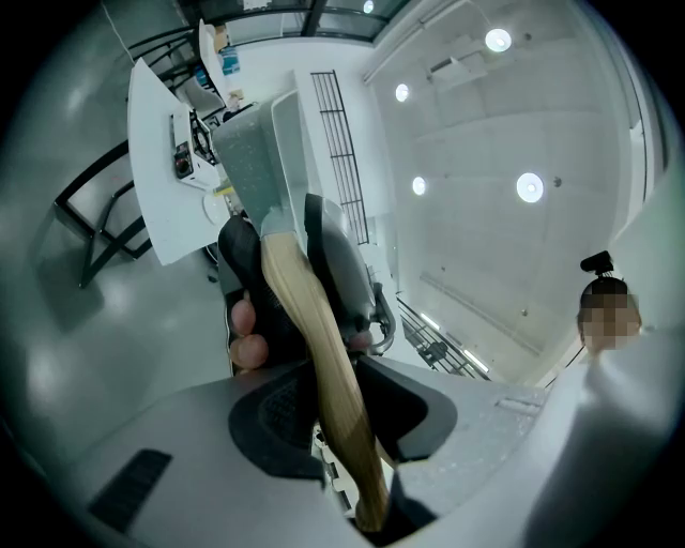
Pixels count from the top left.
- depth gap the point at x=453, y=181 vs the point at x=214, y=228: 3.39 m
